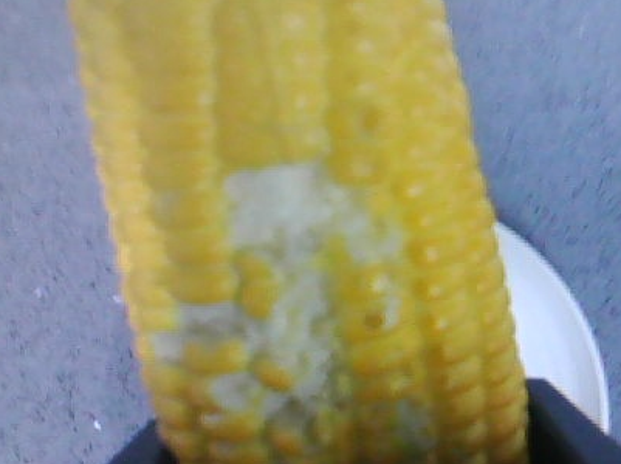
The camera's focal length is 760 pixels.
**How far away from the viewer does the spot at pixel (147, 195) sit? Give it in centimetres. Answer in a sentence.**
The spot at pixel (147, 195) has a depth from the camera of 8.9 cm.

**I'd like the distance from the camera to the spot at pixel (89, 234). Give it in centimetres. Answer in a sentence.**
As far as I can tell, the spot at pixel (89, 234) is 39.5 cm from the camera.

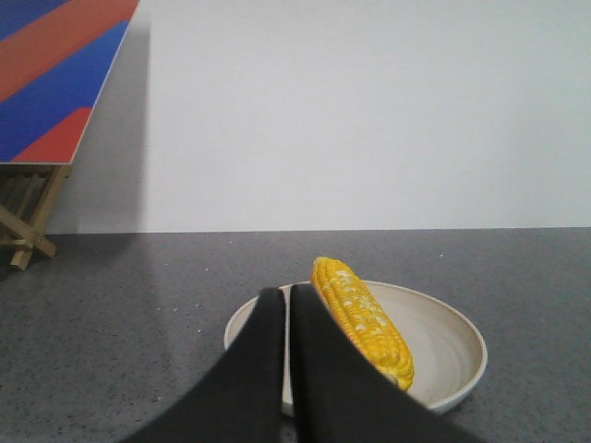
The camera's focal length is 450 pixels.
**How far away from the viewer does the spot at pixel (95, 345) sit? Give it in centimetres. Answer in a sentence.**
The spot at pixel (95, 345) has a depth from the camera of 39.8 cm.

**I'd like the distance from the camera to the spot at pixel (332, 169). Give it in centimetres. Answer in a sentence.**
As far as I can tell, the spot at pixel (332, 169) is 69.8 cm from the camera.

